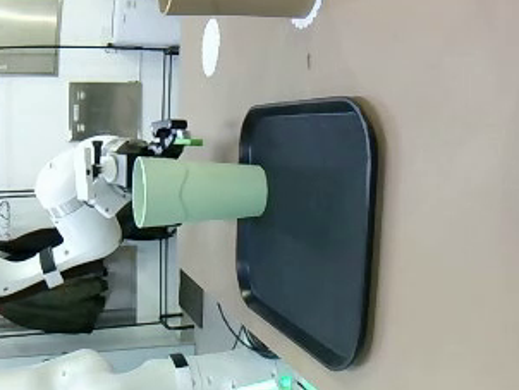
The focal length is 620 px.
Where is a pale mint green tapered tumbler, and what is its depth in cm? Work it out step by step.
Position in the image: (172, 189)
Opposite edges: (133, 193), (267, 193)
Apparent span = 267 - 133 = 134 px
Physical span: about 16.5 cm
Distance from the camera = focal length * physical span / apparent span = 620 * 16.5 / 134 = 76.3 cm
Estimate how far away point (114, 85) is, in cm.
421.0
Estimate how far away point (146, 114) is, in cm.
434.2
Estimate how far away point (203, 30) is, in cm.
99.3
